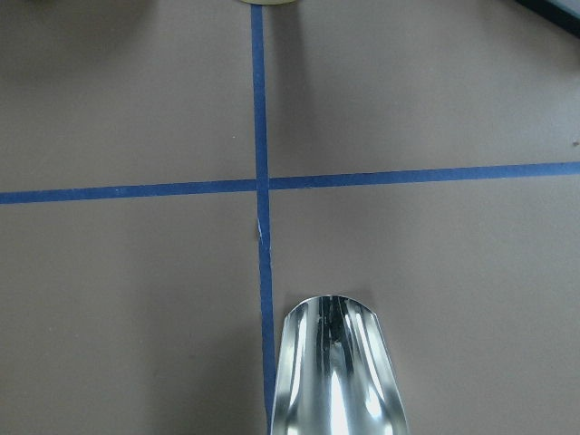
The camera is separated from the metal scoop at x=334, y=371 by 0.314 m.
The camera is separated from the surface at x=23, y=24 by 0.371 m.
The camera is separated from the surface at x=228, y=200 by 0.351 m.
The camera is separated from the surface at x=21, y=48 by 0.369 m.
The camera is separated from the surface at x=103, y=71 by 0.364 m.
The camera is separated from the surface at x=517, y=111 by 0.347 m.
